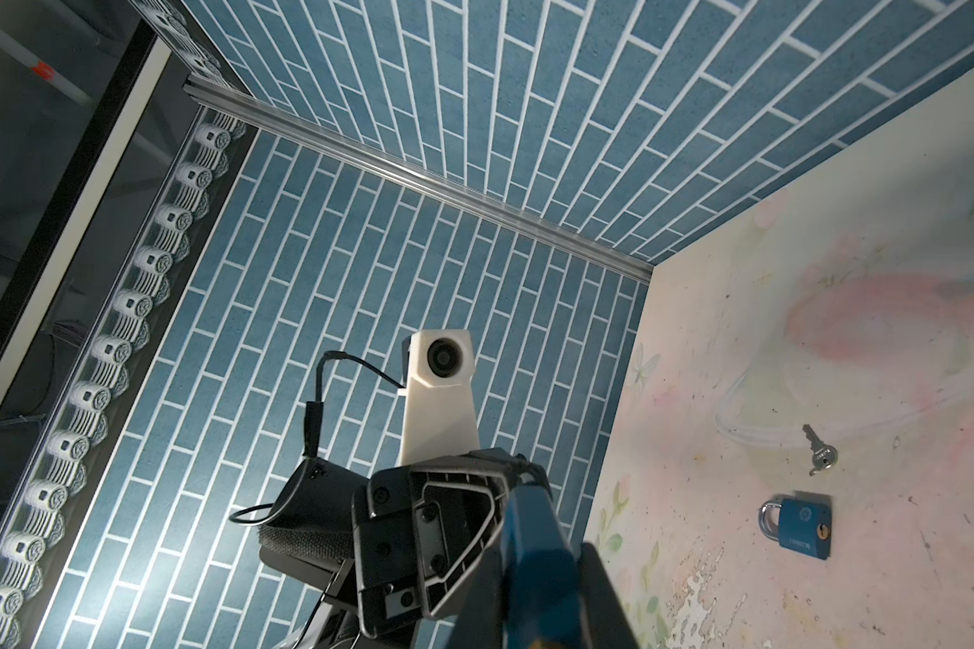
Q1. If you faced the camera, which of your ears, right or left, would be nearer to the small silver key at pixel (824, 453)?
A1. left

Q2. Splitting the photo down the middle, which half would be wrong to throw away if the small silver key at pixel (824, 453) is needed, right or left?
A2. right

